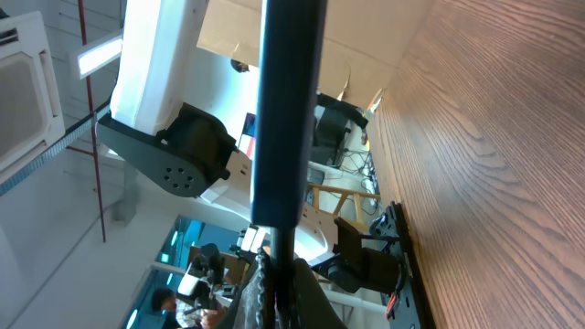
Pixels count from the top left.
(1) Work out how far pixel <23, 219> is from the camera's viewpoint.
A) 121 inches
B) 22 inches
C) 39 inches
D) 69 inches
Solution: A) 121 inches
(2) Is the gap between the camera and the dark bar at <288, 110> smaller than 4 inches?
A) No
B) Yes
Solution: B) Yes
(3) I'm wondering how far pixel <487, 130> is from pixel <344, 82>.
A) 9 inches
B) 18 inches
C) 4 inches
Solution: B) 18 inches
